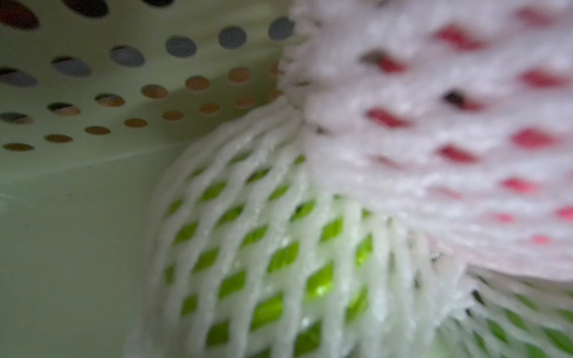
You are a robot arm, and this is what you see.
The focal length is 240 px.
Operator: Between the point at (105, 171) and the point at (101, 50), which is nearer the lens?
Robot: the point at (101, 50)
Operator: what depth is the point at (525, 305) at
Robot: roughly 0.074 m
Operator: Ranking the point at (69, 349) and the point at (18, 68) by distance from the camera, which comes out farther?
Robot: the point at (69, 349)
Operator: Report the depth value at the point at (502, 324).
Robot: roughly 0.078 m
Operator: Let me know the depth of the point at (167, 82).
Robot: roughly 0.079 m
